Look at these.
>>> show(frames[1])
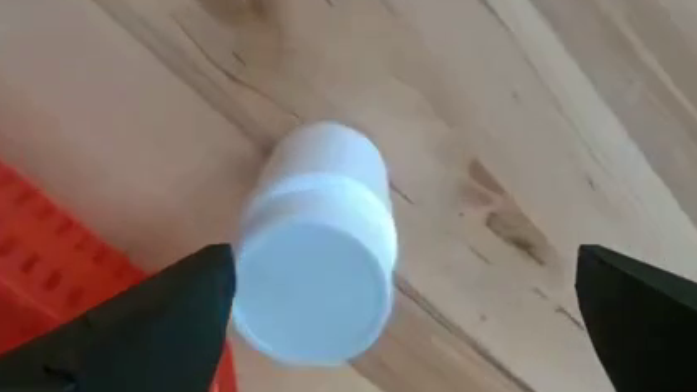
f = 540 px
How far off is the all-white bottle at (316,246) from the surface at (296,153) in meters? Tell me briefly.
Roughly 0.046 m in a straight line.
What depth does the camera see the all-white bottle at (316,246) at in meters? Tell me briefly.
Somewhere near 0.108 m.
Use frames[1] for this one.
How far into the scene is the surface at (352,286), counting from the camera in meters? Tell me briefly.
Looks like 0.113 m.
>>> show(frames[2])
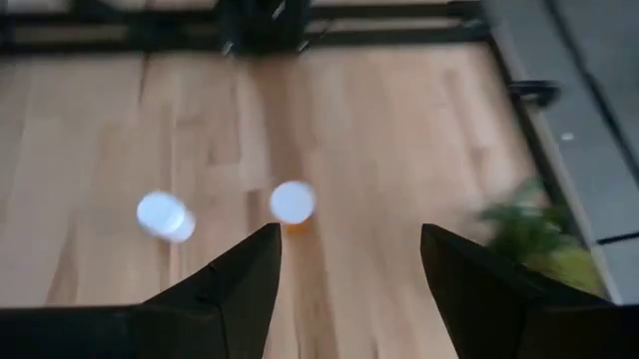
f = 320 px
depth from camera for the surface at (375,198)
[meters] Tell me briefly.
It's roughly 0.422 m from the lens.
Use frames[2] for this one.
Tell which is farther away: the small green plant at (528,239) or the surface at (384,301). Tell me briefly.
That would be the surface at (384,301).
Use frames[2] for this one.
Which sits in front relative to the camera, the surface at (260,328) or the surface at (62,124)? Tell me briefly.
Should be the surface at (260,328).
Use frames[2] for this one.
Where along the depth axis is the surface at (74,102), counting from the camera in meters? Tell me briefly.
It's roughly 0.425 m from the lens.
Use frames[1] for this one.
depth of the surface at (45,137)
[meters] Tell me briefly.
0.169 m or so.
